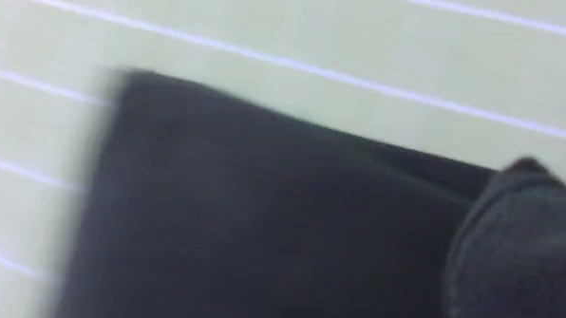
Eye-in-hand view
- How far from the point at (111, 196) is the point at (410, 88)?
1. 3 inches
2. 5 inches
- 2
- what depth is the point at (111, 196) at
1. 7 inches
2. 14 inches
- 2
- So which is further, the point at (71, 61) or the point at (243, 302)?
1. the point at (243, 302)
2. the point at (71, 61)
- 2
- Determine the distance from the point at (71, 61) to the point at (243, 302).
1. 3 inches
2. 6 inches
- 2
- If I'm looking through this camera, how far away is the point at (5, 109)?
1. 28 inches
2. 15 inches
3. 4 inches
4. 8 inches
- 2
